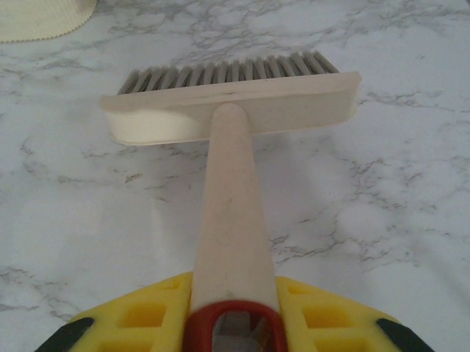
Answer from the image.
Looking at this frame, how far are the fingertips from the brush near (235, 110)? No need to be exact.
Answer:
The brush near (235, 110) is 93 mm away.
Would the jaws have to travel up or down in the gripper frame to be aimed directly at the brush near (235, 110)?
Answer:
Move the gripper up.
